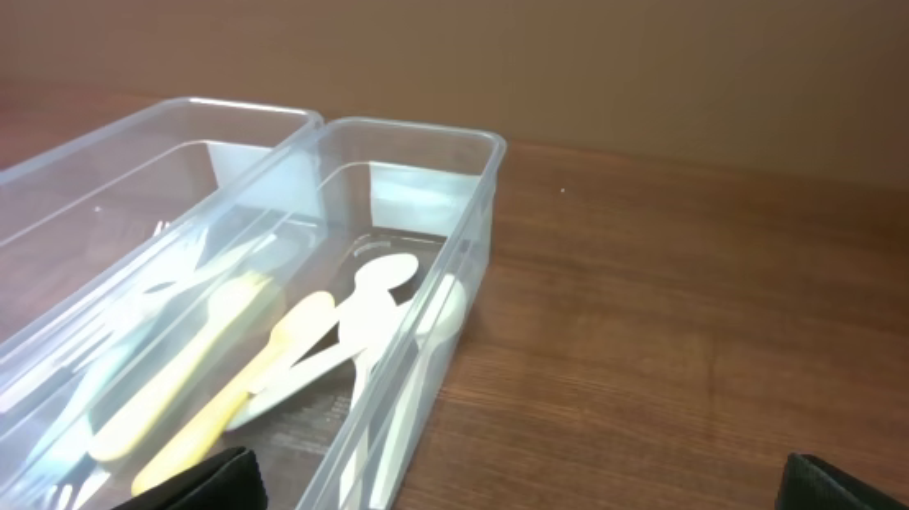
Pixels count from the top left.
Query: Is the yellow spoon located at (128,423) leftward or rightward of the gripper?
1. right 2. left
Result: 2
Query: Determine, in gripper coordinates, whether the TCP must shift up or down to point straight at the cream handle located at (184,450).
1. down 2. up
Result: 1
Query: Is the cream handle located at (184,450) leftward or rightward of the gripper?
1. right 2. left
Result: 2
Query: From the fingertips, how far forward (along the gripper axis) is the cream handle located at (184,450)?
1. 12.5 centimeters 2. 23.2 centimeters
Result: 1
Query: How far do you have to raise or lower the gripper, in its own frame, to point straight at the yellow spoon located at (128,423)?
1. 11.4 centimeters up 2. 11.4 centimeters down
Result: 2
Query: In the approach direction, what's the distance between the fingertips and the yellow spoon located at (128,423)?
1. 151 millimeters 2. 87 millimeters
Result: 1
